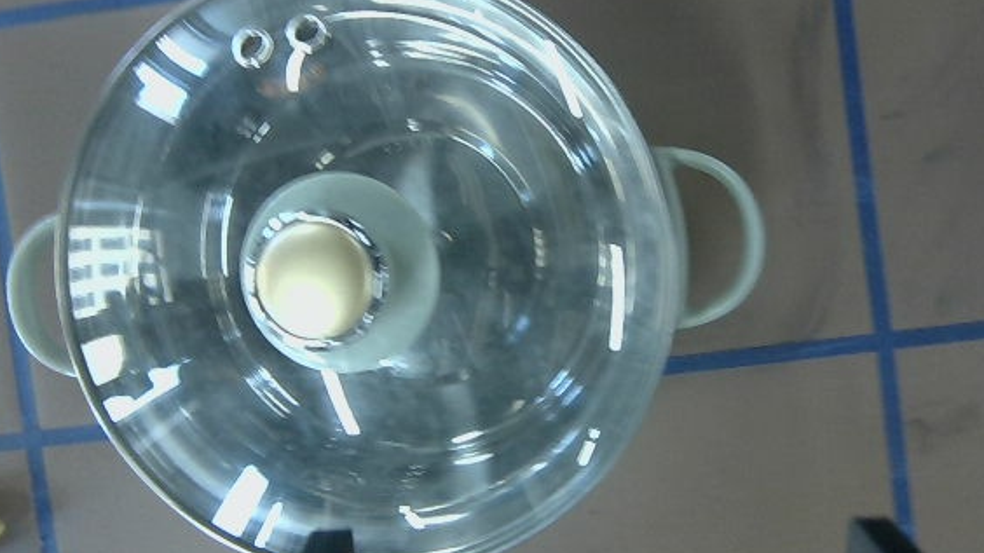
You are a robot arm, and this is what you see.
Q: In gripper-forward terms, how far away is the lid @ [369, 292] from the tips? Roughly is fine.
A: 11 cm.
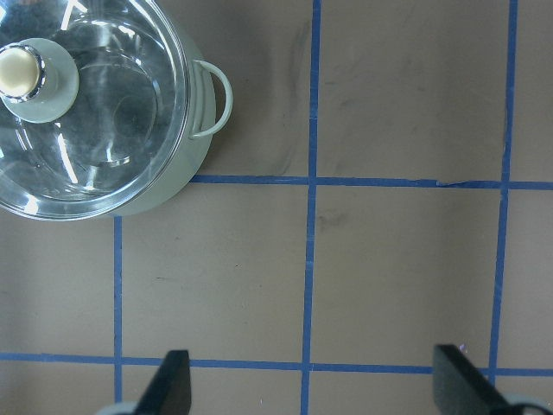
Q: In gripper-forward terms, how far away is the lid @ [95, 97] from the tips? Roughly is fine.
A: 23 cm.
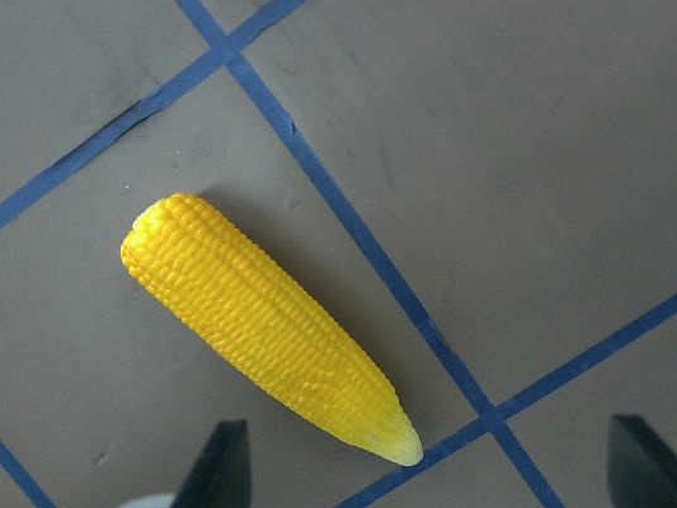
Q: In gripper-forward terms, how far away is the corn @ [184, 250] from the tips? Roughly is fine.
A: 11 cm.
